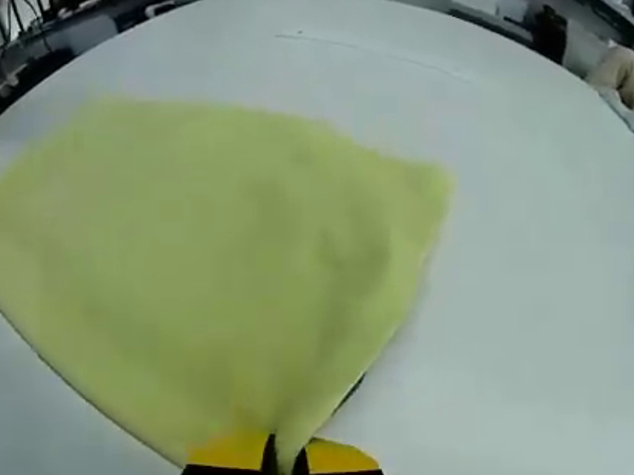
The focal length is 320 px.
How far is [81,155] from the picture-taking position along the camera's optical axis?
0.212m

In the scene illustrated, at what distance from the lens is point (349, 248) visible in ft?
0.526

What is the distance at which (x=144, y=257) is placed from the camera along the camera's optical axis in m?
0.152

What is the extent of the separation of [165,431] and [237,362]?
0.044 metres

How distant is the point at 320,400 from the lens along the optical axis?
0.376 feet

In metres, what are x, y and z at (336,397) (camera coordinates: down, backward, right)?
(0.063, -0.117, 0.009)

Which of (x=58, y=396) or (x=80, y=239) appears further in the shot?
(x=80, y=239)

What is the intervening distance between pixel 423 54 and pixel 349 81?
192 millimetres

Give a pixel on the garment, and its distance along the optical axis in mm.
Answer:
[213,251], 157 mm

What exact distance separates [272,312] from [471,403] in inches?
4.01

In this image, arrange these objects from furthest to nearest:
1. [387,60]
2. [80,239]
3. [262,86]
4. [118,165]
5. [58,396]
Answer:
[387,60] > [262,86] > [118,165] > [80,239] > [58,396]

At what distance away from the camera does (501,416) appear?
0.117m

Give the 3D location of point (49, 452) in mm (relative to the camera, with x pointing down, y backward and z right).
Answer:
(98, -87, -127)

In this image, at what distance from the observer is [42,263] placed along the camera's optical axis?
5.76 inches

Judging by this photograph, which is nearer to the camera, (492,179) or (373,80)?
(492,179)

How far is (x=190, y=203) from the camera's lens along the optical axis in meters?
0.176

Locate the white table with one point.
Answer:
(562, 303)

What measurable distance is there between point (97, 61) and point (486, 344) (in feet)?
2.171

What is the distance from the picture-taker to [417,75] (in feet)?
1.097
